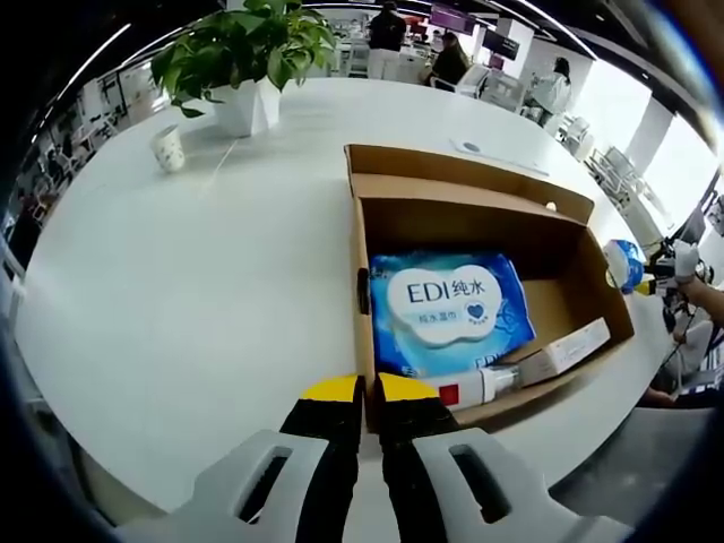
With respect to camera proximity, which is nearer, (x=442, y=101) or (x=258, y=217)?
(x=258, y=217)

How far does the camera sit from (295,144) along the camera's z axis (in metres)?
0.373

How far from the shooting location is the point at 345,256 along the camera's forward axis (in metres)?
0.250

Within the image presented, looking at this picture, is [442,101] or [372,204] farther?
[442,101]

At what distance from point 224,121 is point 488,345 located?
1.830 ft

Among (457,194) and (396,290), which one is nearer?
(396,290)

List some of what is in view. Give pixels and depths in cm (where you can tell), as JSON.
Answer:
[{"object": "long white carton", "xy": [566, 351], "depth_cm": 14.3}, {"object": "blue wet-wipe pack", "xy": [453, 311], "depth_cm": 19.0}, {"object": "small cup", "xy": [169, 148]}, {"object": "potted plant", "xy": [249, 62]}, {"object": "table", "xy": [204, 283], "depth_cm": 21.4}, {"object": "brown cardboard shoe box", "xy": [566, 255], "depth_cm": 24.0}]

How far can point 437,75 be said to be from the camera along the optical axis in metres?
1.858

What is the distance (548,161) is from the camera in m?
0.516

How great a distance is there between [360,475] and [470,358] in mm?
134

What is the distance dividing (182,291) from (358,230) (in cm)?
21.1

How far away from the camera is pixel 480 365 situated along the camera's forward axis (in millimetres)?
172

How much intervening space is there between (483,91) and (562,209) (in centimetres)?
305.3

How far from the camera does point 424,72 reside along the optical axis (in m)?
2.012

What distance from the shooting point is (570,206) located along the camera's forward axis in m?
0.236

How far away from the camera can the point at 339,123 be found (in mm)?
433

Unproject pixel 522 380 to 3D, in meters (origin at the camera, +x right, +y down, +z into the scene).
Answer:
(0.127, 0.093, 0.155)

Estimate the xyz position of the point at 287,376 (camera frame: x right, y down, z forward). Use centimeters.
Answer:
(-6.9, 8.9, 17.9)
